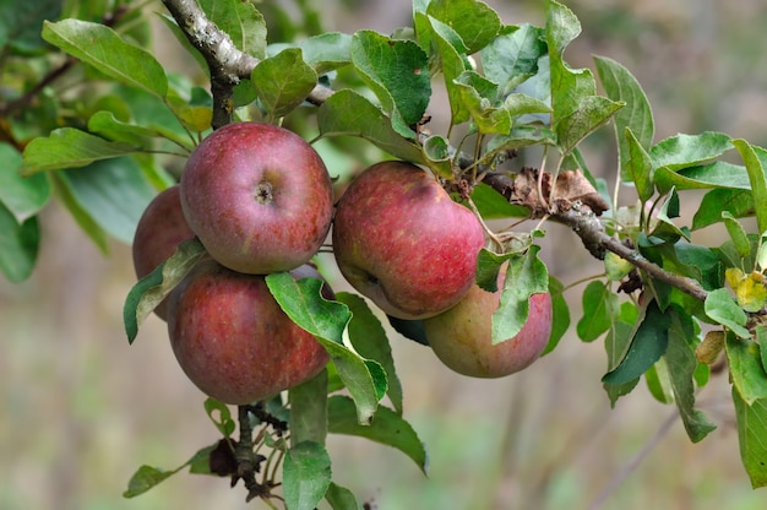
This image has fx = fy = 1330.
- I need the width of the red apple seen at [238, 336]. [centimeters] Leave out the unit.
= 7.4
- how far away is the apple cluster seen at [283, 233] from the camera in this shot
[centimeters] Leave out the unit.
= 60.1
- What size is the green leaf seen at [330, 336] along its longest edge? [centimeters] Leave out the unit.
= 7.1
